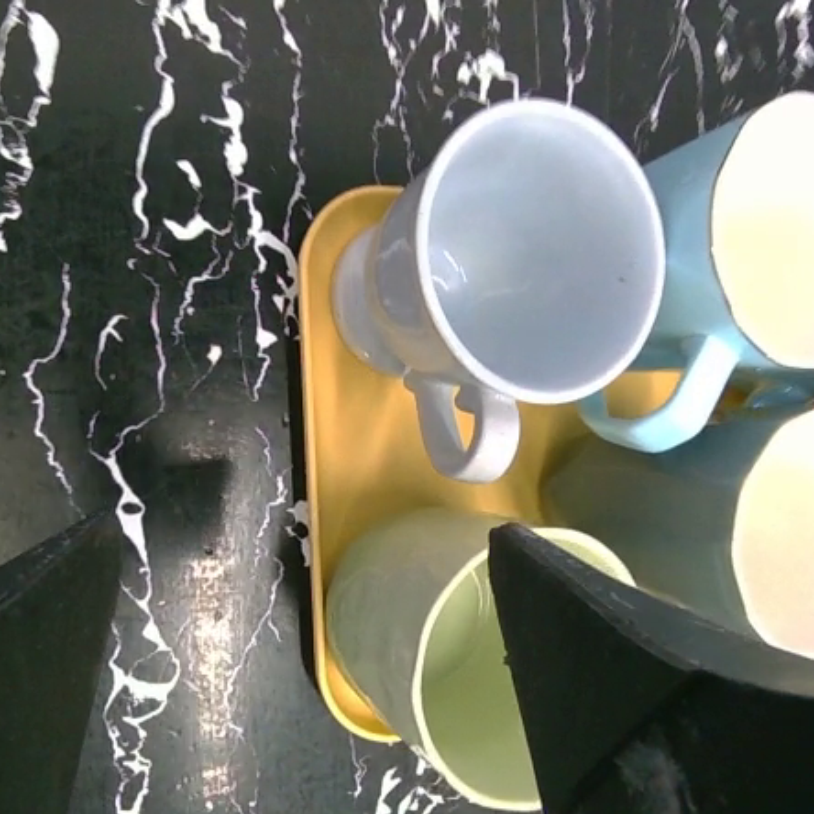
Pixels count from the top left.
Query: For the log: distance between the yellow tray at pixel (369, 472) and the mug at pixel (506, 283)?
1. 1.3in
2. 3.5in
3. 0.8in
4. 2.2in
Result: 2
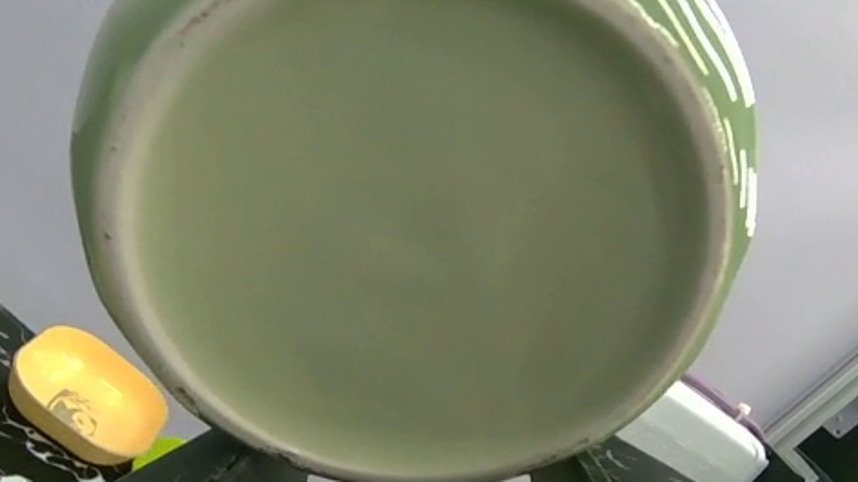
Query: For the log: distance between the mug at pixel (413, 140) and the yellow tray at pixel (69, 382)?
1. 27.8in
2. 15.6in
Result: 1
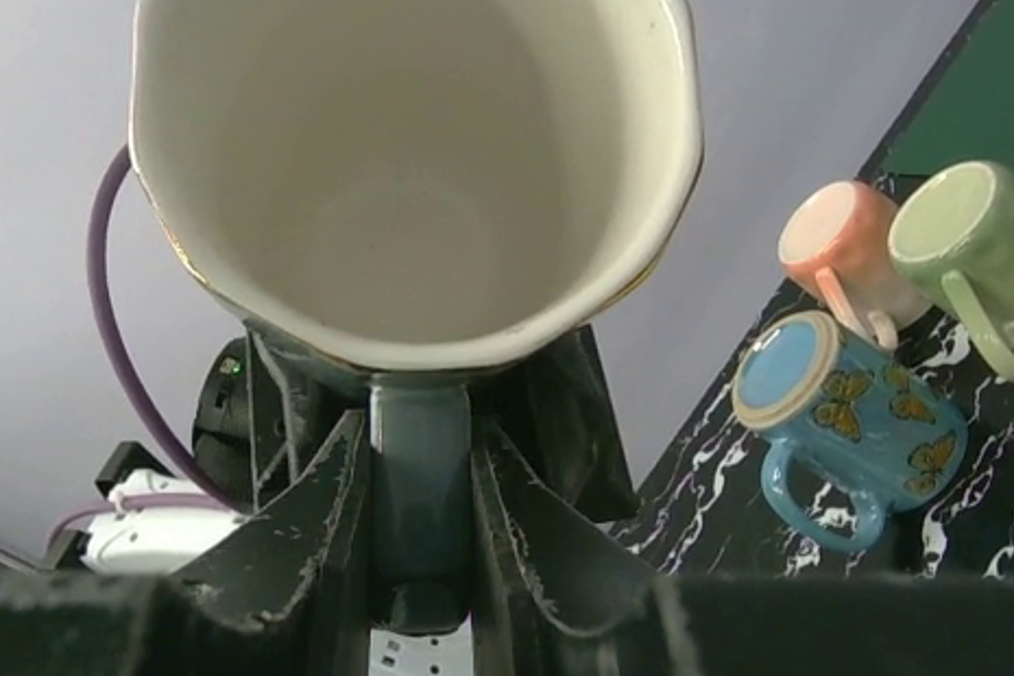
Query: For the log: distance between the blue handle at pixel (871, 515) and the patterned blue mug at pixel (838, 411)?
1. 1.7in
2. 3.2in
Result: 2
